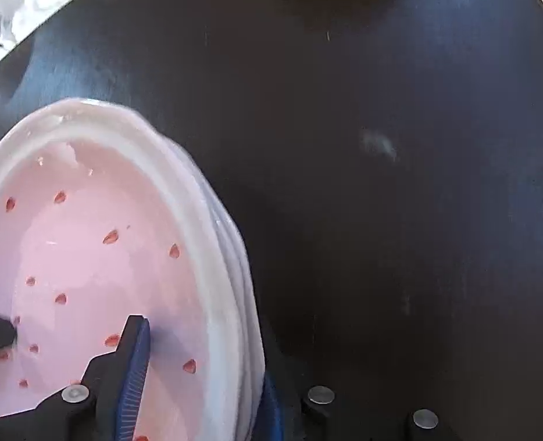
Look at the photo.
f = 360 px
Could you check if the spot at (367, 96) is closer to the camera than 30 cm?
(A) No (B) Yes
B

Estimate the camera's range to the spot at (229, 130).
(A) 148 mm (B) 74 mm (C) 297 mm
A

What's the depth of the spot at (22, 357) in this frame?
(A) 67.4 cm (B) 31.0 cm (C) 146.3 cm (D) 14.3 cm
D

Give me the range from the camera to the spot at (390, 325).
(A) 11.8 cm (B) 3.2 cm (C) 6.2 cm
A

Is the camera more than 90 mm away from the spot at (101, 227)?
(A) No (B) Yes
B

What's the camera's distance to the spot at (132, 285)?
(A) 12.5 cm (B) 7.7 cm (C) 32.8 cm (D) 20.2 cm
A

